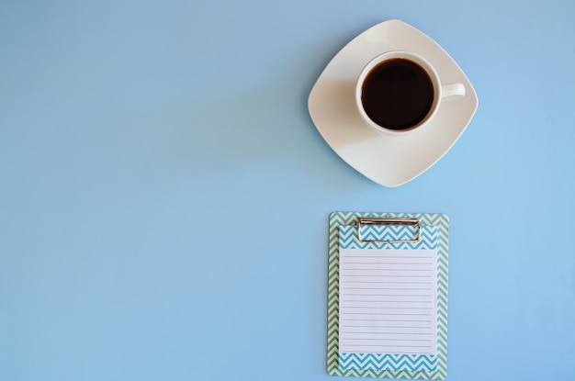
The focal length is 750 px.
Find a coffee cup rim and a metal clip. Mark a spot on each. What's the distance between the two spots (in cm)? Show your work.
Coffee cup rim: at (392, 57), depth ≈ 70.2 cm
Metal clip: at (388, 223), depth ≈ 75.0 cm
Offset across the image ≈ 15.8 cm
Depth offset = 75.0 - 70.2 = 4.8 cm
Total distance = √(offset across the image² + depth offset²) = √(15.8² + 4.8²) = 16.5 cm
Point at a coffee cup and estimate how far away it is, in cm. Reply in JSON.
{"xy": [401, 93], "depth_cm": 70.4}
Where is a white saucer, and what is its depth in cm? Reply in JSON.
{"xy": [368, 141], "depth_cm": 73.6}
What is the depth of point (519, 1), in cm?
74.7
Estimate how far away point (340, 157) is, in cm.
74.7
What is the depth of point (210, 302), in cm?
76.4
